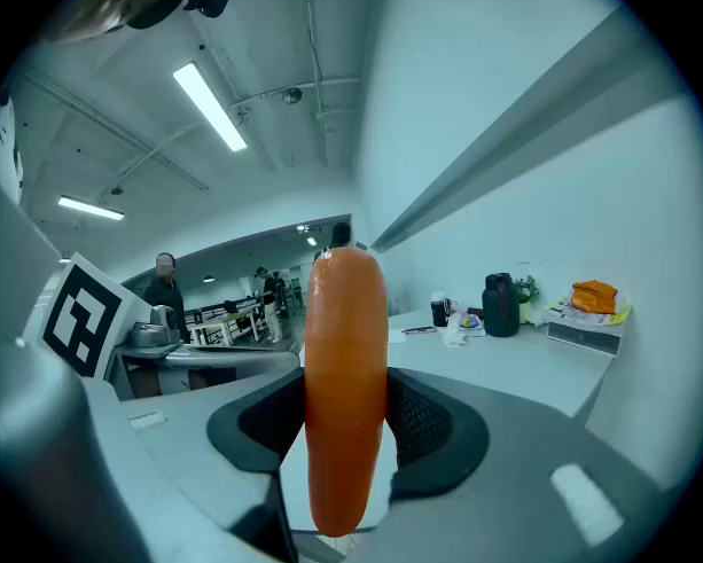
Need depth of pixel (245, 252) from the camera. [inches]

Somewhere near 160.8 in.

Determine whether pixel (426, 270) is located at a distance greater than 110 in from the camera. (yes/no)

no

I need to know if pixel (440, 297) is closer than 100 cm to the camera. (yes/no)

yes

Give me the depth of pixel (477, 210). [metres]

0.727 m.

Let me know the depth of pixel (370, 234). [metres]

Its depth is about 2.515 m.

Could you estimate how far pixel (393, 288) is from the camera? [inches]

94.0 in.

